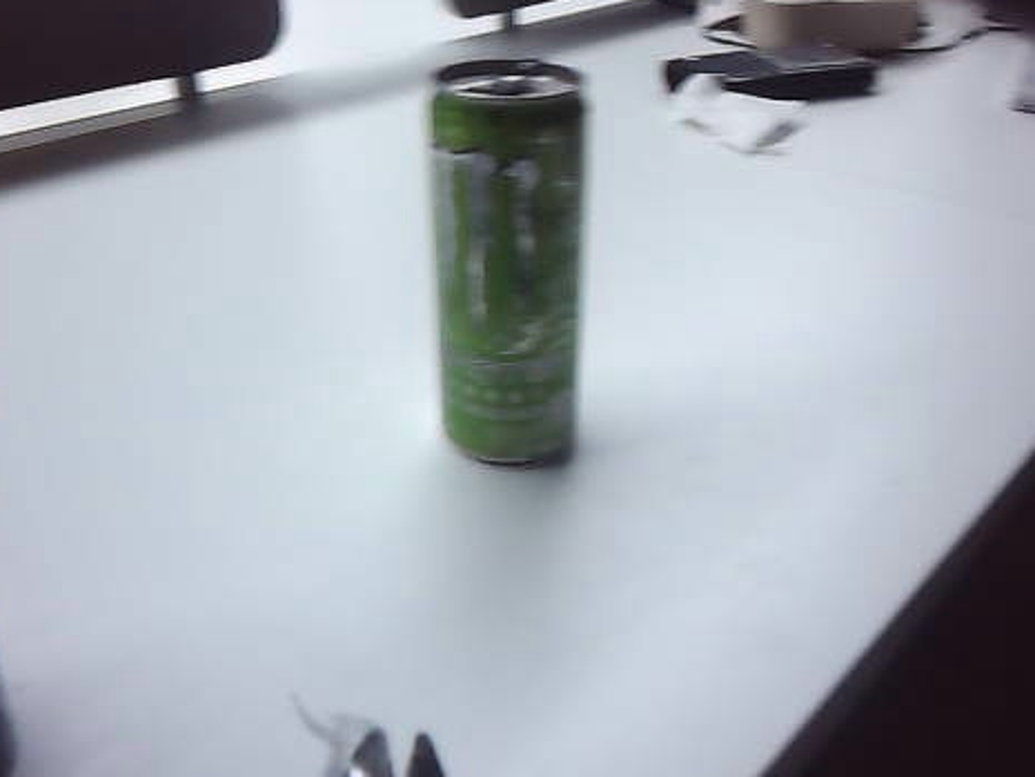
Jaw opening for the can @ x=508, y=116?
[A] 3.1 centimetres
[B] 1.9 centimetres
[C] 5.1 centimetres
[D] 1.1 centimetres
C
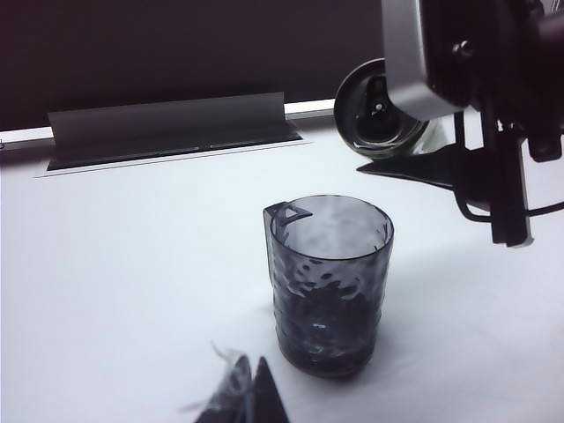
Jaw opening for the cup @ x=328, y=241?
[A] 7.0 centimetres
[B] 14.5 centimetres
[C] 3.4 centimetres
A
